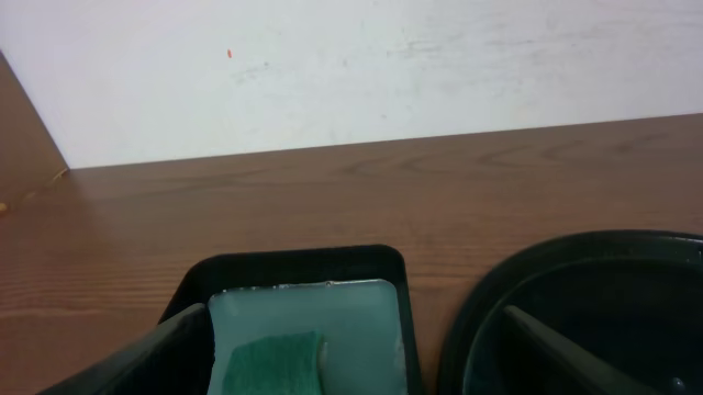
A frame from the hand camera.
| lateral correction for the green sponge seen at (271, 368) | Left. |
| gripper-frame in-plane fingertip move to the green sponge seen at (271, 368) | 5.4 centimetres left; 13.3 centimetres down. |
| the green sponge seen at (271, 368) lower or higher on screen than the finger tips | Lower. |
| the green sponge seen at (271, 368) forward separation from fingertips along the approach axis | 9.1 centimetres. |
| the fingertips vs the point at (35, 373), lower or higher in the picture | Higher. |
